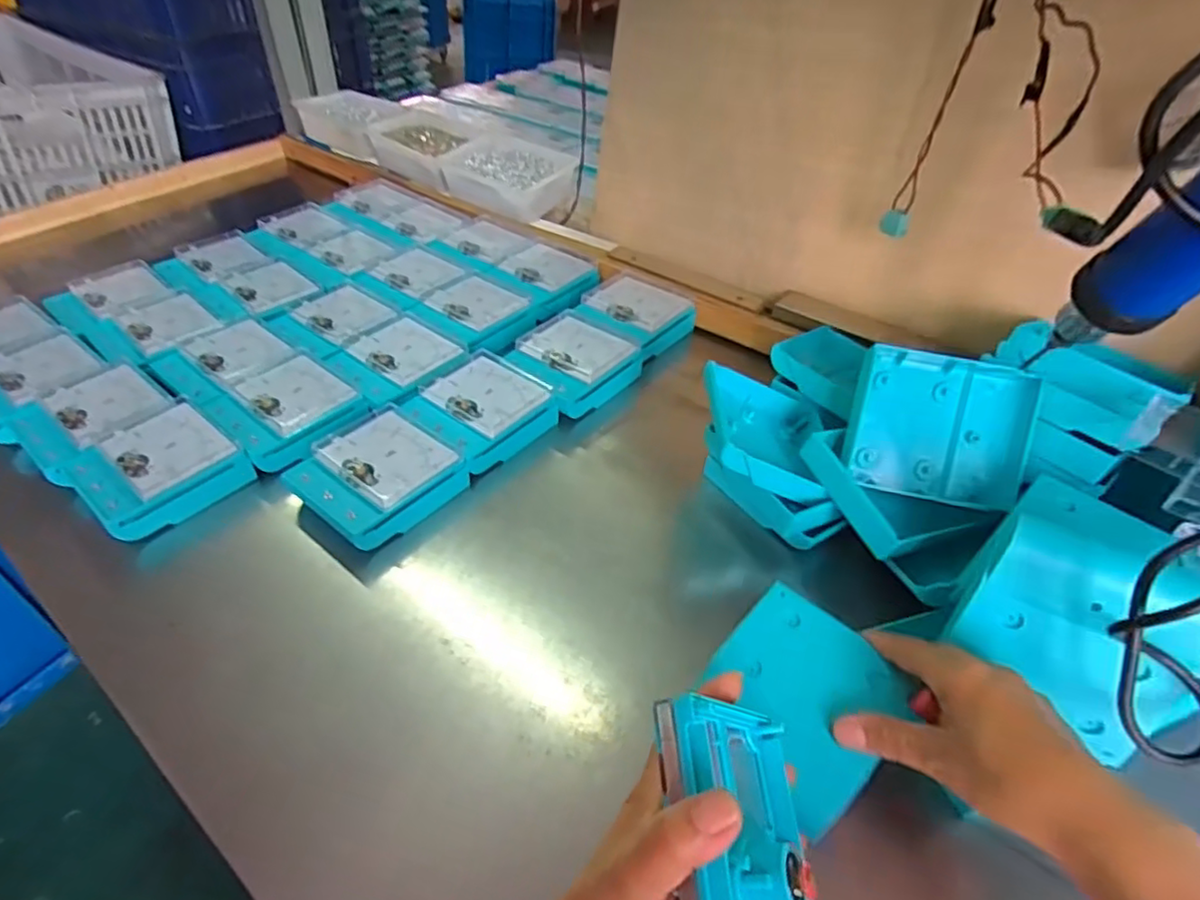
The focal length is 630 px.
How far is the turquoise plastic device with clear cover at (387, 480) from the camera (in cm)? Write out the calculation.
Opposite edges: (321, 518), (435, 435)
True size ≈ 11.7 cm
Size in the image = √((435 - 321)² + (518 - 435)²) = 141 px
Depth = focal length × true size / size in the image = 630 × 11.7 / 141 = 52.3 cm
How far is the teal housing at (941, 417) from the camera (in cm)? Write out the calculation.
Opposite edges: (852, 407), (1030, 444)
True size ≈ 13.3 cm
Size in the image = √((1030 - 852)² + (444 - 407)²) = 182 px
Depth = focal length × true size / size in the image = 630 × 13.3 / 182 = 46.0 cm
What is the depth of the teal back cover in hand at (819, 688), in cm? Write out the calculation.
Opposite edges: (723, 642), (873, 772)
True size ≈ 11.9 cm
Size in the image = √((873 - 723)² + (772 - 642)²) = 198 px
Depth = focal length × true size / size in the image = 630 × 11.9 / 198 = 37.9 cm
